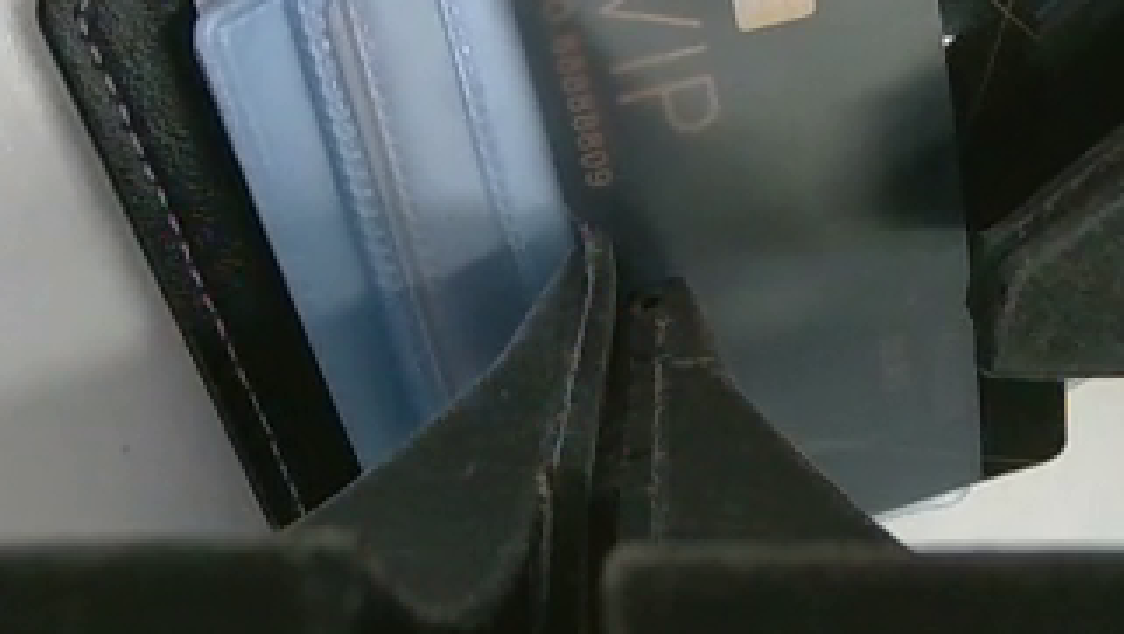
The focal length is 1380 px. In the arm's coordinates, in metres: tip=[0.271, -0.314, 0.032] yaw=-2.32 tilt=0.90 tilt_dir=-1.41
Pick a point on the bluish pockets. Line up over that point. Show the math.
Bluish pockets: at (397, 155)
Where the gripper would land: (561, 271)
Error right in the picture ≈ -0.025 m
Error up in the picture ≈ 0.019 m
Picture right, in the arm's axes = (cos(yaw), sin(yaw)) = (cos(-2.32), sin(-2.32)) = (-0.681, -0.732)
Picture up, in the arm's axes = (-sin(yaw), cos(yaw)) = (0.732, -0.681)
Move = error right × picture right + error up × picture up = -0.025 × (-0.681, -0.732) + 0.019 × (0.732, -0.681) = (0.031, 0.005) m
New position = tip + move = (0.271, -0.314) + (0.031, 0.005) = (0.302, -0.309) m
Distance to move = √(0.031² + 0.005²) = 0.031 m
Lined up before the move (within 0.02 m)? 0.031 ≥ 0.02, so no
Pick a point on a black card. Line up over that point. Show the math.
Black card: at (768, 155)
Where the gripper would land: (561, 271)
Error right in the picture ≈ 0.012 m
Error up in the picture ≈ 0.017 m
Picture right, in the arm's axes = (cos(yaw), sin(yaw)) = (cos(-2.32), sin(-2.32)) = (-0.681, -0.732)
Picture up, in the arm's axes = (-sin(yaw), cos(yaw)) = (0.732, -0.681)
Move = error right × picture right + error up × picture up = 0.012 × (-0.681, -0.732) + 0.017 × (0.732, -0.681) = (0.004, -0.020) m
New position = tip + move = (0.271, -0.314) + (0.004, -0.020) = (0.275, -0.334) m
Distance to move = √(0.004² + (-0.020)²) = 0.02040 m
Lined up before the move (within 0.02 m)? 0.02040 ≥ 0.02, so no
